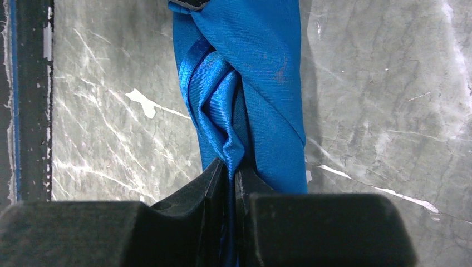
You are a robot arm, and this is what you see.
How far away is the cloth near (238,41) from the hand's fingertips? Report lengths in inches. Digits only.
Answer:
2.8
